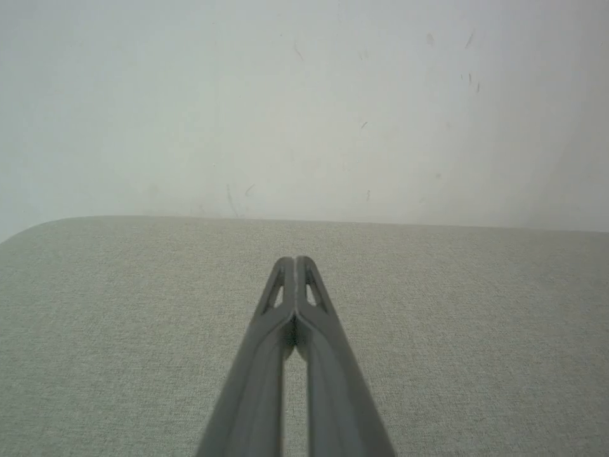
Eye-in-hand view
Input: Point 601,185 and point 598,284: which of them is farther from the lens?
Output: Point 601,185
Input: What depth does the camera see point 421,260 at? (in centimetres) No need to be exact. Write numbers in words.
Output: Thirty-six centimetres
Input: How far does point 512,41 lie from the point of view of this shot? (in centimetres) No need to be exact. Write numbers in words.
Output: Forty-seven centimetres
